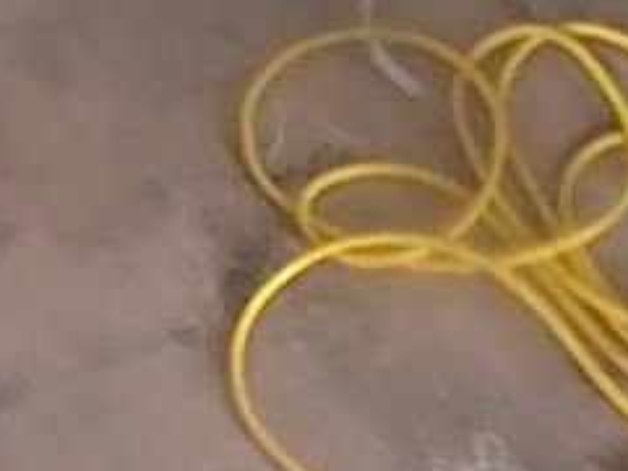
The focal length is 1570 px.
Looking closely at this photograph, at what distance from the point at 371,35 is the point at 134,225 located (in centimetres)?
23.0

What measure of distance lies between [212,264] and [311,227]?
0.229 feet

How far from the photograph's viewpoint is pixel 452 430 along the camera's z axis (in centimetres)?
93.9

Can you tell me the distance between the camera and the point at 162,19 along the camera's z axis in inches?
44.91

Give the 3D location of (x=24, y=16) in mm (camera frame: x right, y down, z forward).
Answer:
(-214, -162, 1156)

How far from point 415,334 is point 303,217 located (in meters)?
0.112

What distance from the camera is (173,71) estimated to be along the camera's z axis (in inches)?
43.81

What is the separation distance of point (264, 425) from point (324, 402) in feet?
0.135

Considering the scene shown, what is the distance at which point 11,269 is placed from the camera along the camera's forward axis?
3.308 ft

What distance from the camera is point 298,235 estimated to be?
3.384 ft

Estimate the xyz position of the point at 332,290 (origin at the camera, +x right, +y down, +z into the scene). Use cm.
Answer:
(1.2, 3.5, 100.8)

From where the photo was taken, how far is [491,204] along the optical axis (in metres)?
1.034

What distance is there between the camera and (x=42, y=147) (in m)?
1.070

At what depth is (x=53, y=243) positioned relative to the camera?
40.16 inches

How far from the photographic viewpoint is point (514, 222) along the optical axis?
102.4 cm

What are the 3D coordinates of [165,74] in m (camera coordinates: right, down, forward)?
(-0.106, -0.115, 1.112)
